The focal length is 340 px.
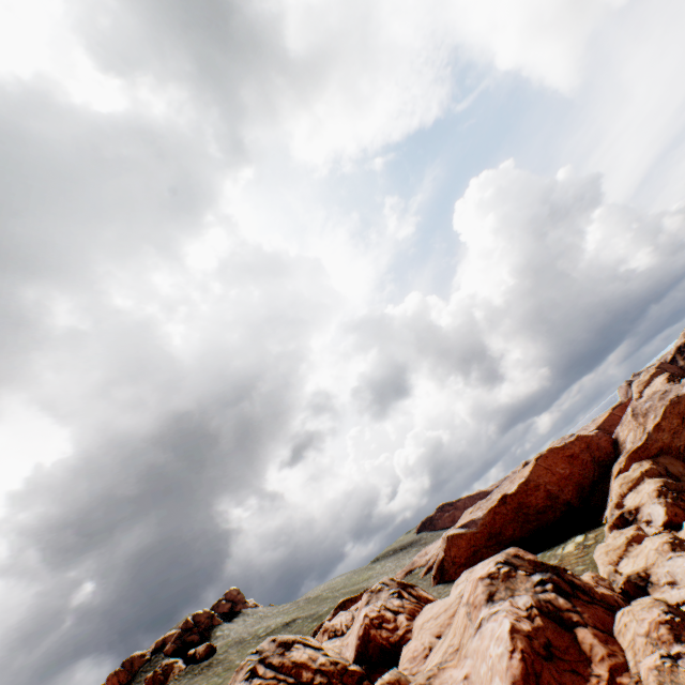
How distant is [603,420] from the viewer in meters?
74.2

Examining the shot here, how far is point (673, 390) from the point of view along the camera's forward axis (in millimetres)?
49469

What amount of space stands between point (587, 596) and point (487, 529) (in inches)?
1357

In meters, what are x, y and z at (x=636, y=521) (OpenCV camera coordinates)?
(29.67, 18.11, 34.59)

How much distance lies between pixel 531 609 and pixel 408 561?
6591cm

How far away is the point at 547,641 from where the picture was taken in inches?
726

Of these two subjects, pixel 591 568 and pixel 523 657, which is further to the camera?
pixel 591 568

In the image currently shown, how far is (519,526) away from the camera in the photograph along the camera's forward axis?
5438 cm

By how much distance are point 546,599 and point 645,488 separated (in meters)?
24.8

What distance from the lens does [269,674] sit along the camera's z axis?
3275 centimetres

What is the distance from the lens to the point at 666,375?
67938mm

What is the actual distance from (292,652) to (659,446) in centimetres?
4853

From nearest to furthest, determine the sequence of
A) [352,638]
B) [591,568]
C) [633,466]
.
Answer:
[591,568] < [352,638] < [633,466]

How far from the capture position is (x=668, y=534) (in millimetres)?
26797

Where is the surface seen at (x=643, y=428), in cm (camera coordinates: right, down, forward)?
(4470, 1278, 5081)

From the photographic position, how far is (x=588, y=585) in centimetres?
2334

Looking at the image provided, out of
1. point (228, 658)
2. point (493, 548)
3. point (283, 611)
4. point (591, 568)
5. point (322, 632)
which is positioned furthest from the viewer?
point (283, 611)

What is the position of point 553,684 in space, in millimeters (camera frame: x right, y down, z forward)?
(10087, 16318, 16344)

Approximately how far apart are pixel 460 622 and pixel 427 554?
5352 centimetres

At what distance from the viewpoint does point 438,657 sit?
25.1 metres

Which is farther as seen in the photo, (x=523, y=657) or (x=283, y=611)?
(x=283, y=611)

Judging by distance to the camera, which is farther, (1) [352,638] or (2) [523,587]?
(1) [352,638]

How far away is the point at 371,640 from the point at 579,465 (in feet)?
149
